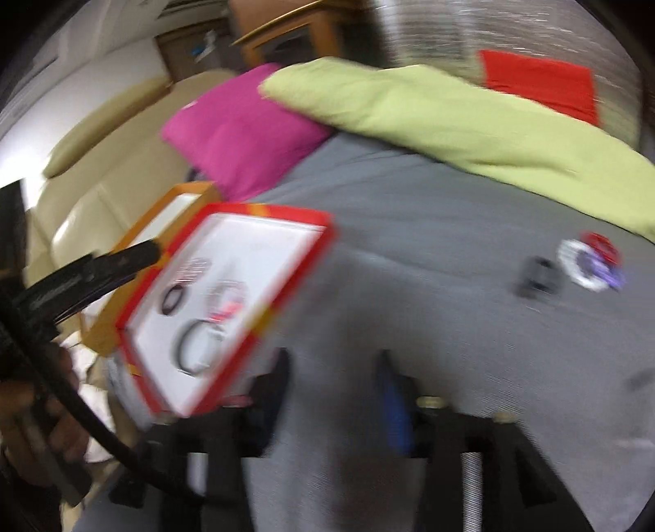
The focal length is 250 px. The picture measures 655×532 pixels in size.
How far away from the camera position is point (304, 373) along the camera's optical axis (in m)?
0.185

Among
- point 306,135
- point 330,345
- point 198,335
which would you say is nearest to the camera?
point 330,345

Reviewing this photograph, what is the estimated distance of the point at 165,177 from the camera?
48.2 cm

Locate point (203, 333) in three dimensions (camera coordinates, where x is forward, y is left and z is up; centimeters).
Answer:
(23.4, 13.3, -4.8)

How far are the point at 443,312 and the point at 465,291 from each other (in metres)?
0.031

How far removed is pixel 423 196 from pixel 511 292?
0.554 ft

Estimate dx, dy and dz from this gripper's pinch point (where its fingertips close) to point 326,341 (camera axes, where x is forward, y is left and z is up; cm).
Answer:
(7.0, 0.5, -0.7)

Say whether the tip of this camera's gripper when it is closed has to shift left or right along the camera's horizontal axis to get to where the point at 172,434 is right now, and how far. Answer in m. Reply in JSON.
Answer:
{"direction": "left", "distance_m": 0.052}

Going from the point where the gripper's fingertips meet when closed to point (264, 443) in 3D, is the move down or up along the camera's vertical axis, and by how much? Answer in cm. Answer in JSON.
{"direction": "down", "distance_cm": 1.7}

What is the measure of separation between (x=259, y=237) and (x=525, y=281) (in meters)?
0.305

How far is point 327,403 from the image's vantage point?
0.166 metres

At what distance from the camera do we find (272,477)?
13.8 centimetres

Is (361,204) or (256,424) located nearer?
(256,424)

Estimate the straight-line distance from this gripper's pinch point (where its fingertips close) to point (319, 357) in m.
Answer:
0.065

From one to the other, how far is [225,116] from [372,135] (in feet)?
0.983

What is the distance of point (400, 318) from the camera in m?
0.197

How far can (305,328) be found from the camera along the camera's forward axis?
0.211m

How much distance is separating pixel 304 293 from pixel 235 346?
8.2cm

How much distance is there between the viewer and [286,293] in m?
0.229

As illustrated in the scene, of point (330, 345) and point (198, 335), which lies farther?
point (198, 335)

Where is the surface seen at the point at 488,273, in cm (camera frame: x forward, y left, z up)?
(19.9, -14.4, 1.3)

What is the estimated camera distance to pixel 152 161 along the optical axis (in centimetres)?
46.0

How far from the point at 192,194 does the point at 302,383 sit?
0.435m

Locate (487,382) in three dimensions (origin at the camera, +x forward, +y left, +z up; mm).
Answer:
(143, -111, -68)

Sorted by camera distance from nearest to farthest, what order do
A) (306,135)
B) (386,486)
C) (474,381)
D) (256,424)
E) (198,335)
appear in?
(256,424) → (386,486) → (474,381) → (198,335) → (306,135)

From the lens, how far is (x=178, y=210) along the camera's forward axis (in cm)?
44.8
